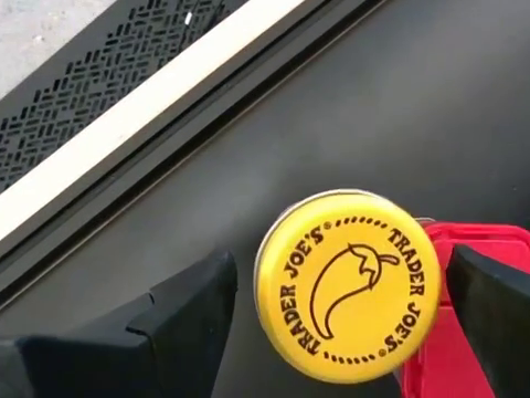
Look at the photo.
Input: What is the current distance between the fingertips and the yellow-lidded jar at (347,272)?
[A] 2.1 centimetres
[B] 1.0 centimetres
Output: A
